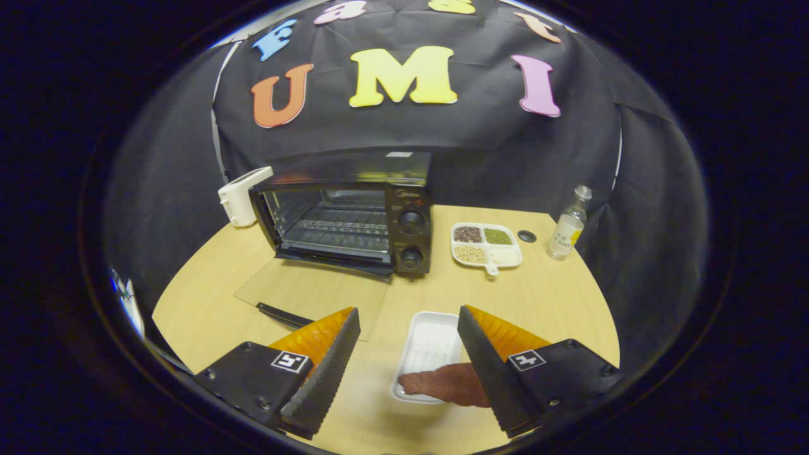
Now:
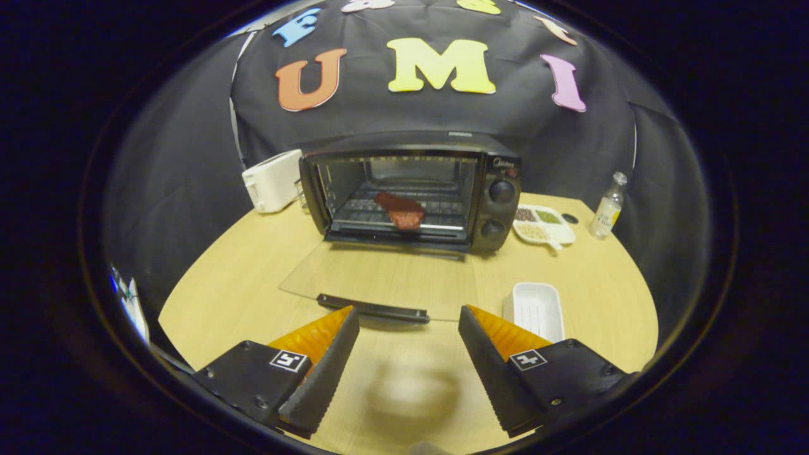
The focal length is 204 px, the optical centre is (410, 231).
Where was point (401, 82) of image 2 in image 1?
[361, 97]
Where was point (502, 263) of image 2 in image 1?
[427, 286]
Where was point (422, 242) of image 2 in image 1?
[355, 263]
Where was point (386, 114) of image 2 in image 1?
[347, 130]
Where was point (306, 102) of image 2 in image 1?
[277, 119]
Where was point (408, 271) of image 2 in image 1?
[337, 289]
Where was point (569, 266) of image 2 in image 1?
[507, 292]
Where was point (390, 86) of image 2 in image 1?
[351, 101]
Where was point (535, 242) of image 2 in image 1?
[470, 265]
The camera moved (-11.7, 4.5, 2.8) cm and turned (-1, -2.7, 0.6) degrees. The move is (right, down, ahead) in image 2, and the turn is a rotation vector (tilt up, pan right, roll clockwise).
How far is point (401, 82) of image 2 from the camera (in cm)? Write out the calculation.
In image 1: (361, 97)
Lens distortion: too large to triangulate
Estimated depth ≈ 51.5 cm
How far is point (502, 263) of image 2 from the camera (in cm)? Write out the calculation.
In image 1: (427, 286)
Lens distortion: too large to triangulate
Estimated depth ≈ 34.3 cm
